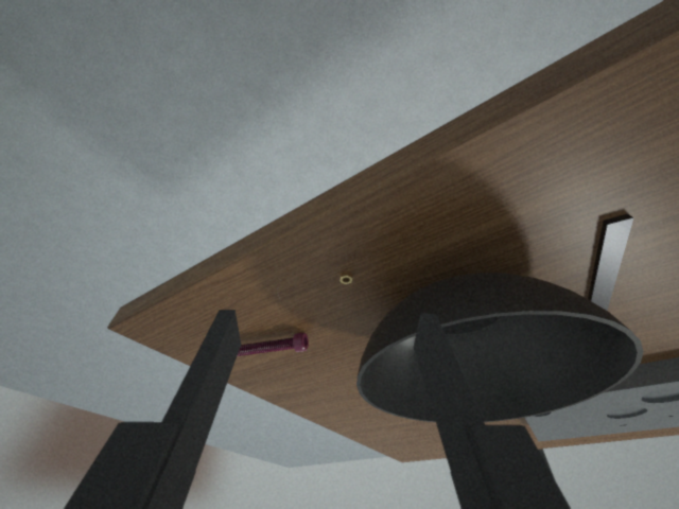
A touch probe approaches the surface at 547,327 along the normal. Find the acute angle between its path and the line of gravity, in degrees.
47 deg
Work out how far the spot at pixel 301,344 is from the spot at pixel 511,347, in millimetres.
203 millimetres
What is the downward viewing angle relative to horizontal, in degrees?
45 deg
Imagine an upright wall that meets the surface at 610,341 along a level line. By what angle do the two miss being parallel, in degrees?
21 deg
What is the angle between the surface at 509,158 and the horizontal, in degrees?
0 deg
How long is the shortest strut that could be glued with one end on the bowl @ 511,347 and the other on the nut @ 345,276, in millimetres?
37 millimetres
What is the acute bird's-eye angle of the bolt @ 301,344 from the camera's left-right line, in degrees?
17 deg
